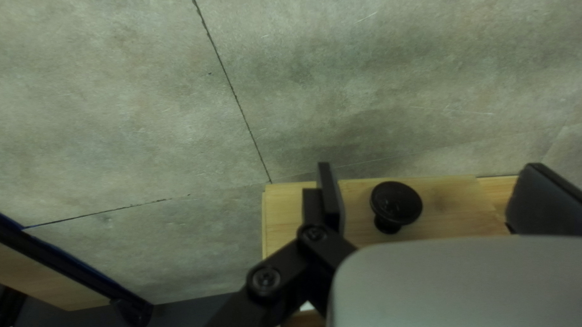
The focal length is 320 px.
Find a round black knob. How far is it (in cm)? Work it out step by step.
Location: (395, 200)
Endpoints: (373, 211), (421, 200)
Apparent span = sqrt((421 - 373)^2 + (211 - 200)^2) = 49 px
True span: about 3.0 cm
Depth = focal length * true span / apparent span = 320 * 3.0 / 49 = 19.6 cm
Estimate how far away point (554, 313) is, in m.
0.063
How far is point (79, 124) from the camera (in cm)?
28.0
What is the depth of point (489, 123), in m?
0.319
